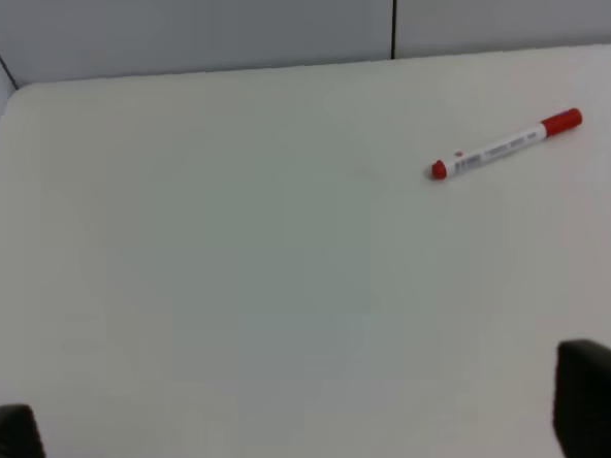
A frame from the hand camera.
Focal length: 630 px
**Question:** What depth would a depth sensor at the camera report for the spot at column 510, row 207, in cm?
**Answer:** 47.4

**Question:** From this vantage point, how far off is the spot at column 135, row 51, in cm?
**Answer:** 60.5

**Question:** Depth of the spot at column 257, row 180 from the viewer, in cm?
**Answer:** 51.4

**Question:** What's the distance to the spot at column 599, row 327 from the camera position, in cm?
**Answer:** 40.5

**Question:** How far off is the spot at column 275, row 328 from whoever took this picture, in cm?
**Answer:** 42.1

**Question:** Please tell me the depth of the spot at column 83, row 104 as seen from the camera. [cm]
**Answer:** 59.5

